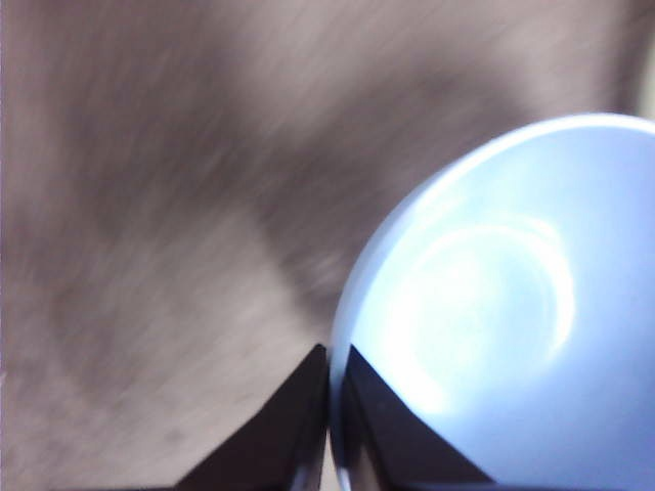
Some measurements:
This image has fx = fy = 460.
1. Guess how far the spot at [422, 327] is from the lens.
164 mm
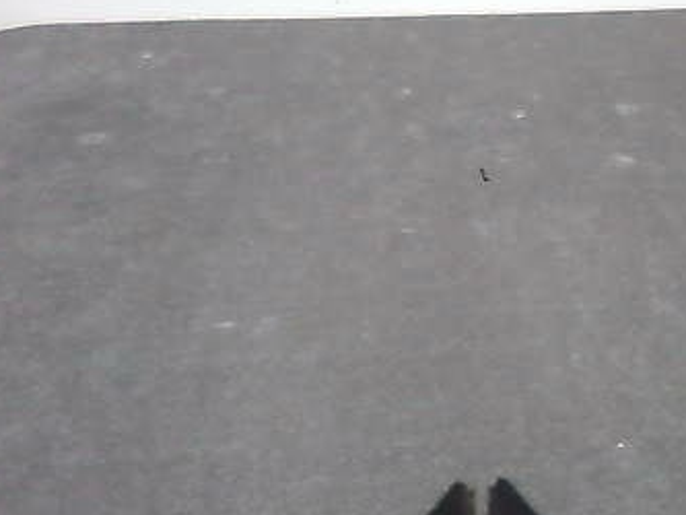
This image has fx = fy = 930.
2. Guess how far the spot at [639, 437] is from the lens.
297 mm
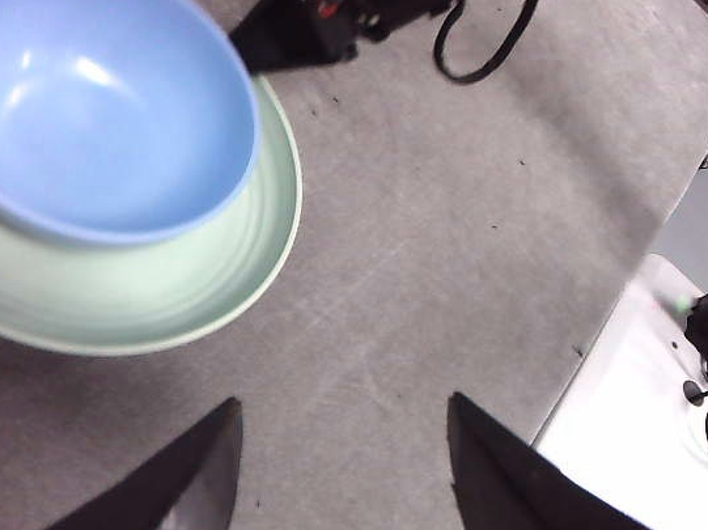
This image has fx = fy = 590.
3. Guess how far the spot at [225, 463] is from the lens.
106 mm
